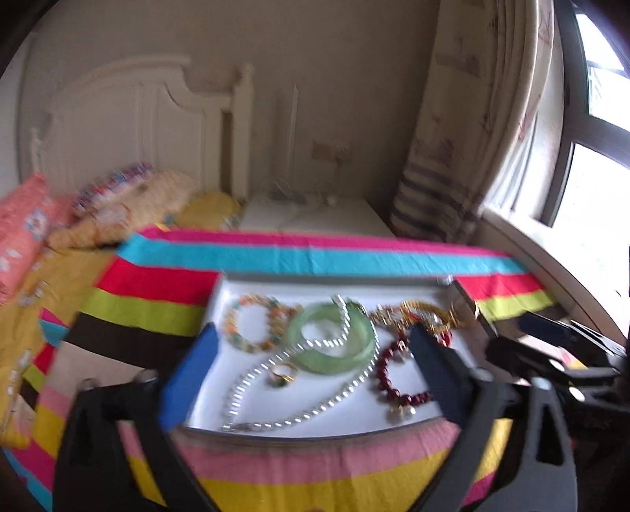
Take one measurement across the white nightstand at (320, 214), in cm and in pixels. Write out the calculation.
True size ≈ 51.3 cm
Opposite edges: (244, 211), (379, 217)
Size in the image = √((379 - 244)² + (217 - 211)²) = 135 px
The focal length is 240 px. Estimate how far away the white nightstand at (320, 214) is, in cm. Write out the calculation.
Depth = focal length × true size / size in the image = 240 × 51.3 / 135 = 91.2 cm
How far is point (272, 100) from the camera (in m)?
0.826
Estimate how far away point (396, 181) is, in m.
1.070
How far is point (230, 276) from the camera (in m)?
0.250
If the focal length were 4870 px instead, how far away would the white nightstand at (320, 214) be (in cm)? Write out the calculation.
Depth = focal length × true size / size in the image = 4870 × 51.3 / 135 = 1850.6 cm
